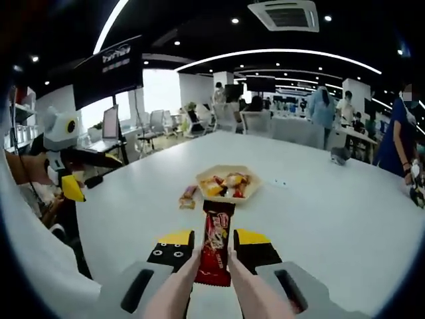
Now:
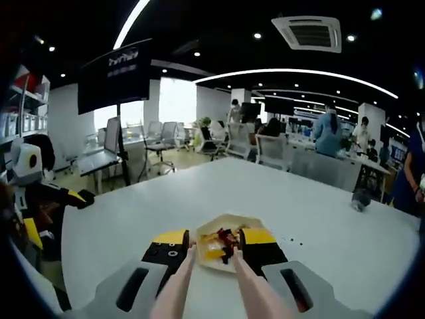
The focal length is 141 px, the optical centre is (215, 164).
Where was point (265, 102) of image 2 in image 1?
[248, 82]
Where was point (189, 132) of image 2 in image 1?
[176, 119]
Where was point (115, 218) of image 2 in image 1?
[126, 185]
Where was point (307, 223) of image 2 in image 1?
[289, 170]
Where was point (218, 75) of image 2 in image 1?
[198, 61]
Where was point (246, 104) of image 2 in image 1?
[229, 86]
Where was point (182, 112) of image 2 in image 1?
[166, 101]
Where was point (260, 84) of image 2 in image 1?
[242, 66]
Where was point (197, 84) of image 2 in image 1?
[179, 72]
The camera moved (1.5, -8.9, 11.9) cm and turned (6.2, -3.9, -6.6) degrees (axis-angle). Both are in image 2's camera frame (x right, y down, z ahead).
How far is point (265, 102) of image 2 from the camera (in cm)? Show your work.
In image 1: (248, 82)
Lens distortion: too large to triangulate
Depth ≈ 246.3 cm
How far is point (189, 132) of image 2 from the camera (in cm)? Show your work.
In image 1: (176, 119)
Lens distortion: small
With the camera's turn undone = (176, 119) rotated by (-6.2, 3.9, 6.6) degrees = (191, 132)
Shift in x = 191 - 189 = 2 px, too small to triangulate
Depth ≈ 460.3 cm
